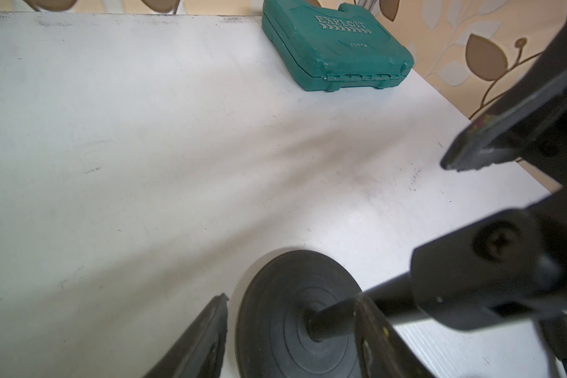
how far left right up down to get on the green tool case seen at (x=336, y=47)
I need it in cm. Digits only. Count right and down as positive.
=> 6.7, -11.8
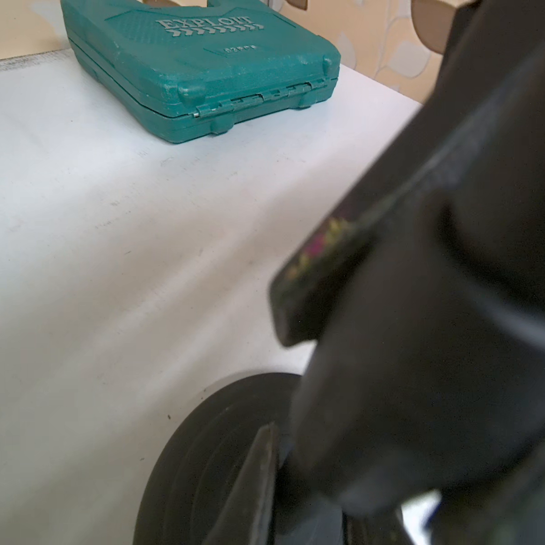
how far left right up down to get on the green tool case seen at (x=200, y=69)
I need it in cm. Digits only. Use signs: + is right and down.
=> -9.5, -11.6
